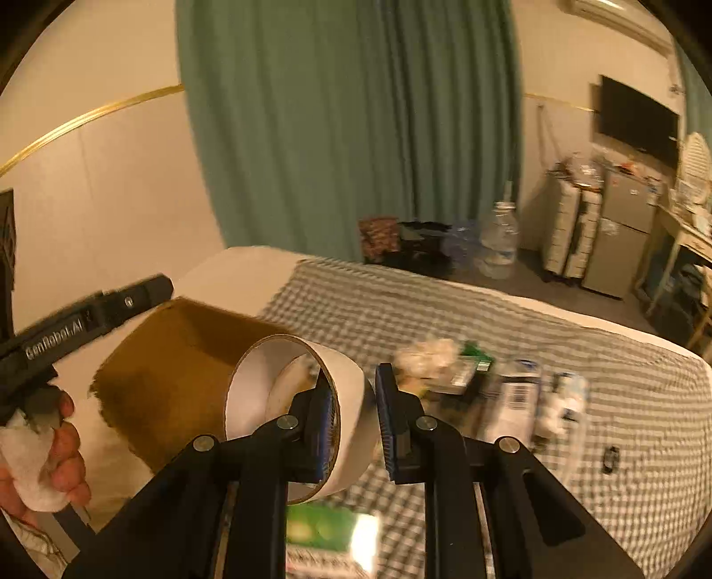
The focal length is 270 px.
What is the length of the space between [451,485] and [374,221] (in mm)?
1774

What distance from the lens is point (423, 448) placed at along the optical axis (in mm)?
71

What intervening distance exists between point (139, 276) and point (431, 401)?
2.363 ft

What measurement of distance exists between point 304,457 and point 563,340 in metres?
0.483

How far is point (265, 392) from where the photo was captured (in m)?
0.147

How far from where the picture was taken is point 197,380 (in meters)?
0.402

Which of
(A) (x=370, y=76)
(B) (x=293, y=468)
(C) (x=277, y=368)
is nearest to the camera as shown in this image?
(B) (x=293, y=468)

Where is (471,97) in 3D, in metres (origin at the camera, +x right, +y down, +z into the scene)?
(0.788, -1.369, 1.378)

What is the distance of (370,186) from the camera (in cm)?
167.9

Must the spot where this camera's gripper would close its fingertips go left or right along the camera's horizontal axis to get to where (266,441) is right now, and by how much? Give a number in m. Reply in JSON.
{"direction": "left", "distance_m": 0.027}

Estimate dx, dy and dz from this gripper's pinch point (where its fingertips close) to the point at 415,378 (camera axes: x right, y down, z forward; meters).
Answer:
(0.082, 0.075, 0.236)

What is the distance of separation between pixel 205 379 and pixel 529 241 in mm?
2072

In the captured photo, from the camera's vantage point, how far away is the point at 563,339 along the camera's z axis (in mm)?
372

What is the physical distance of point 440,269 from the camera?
62.53 inches

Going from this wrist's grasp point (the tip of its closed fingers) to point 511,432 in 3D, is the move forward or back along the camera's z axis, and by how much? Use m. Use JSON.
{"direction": "forward", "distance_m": 0.126}

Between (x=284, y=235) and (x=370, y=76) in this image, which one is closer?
(x=284, y=235)

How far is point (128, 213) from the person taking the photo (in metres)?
0.477

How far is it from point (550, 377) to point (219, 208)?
3.246ft

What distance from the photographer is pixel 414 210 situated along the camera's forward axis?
2.096 m

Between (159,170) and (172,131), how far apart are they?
0.118 meters

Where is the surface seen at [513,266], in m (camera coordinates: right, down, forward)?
(0.958, -0.194, 1.463)

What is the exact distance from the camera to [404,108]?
1.603 meters

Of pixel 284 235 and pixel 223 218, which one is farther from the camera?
pixel 284 235

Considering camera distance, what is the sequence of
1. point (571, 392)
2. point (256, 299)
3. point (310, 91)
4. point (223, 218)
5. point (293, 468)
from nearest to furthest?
point (293, 468)
point (571, 392)
point (256, 299)
point (223, 218)
point (310, 91)

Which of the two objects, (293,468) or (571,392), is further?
(571,392)

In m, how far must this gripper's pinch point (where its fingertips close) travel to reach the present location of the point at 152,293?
0.138

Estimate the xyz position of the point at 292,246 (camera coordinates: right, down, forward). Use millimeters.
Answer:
(-269, -217, 1123)
